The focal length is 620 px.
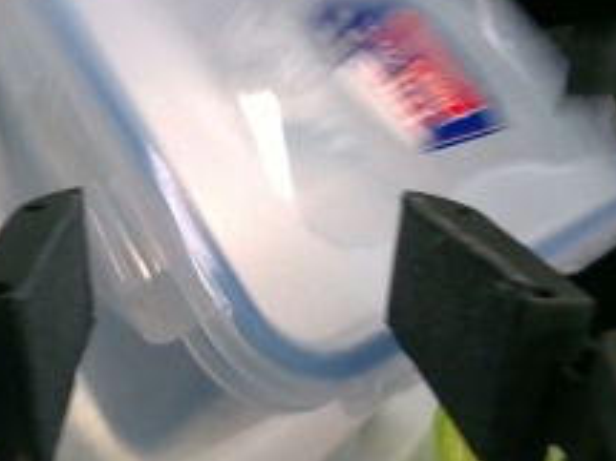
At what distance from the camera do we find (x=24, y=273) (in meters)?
0.080

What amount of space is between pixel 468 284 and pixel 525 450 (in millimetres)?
26

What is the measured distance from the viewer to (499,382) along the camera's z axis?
0.093 m

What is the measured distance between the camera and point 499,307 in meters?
0.092

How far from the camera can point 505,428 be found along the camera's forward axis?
95 millimetres

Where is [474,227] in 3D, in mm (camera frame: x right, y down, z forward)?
(27, 0, 110)

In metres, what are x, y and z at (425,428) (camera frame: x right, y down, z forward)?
(0.085, 0.148, 0.480)

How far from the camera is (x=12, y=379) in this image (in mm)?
76

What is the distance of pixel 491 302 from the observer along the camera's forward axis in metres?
0.095

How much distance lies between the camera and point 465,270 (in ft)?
0.335

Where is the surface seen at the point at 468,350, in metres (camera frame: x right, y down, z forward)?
(0.024, 0.019, 0.101)

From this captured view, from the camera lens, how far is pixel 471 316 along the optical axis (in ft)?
0.328

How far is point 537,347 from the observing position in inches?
3.56
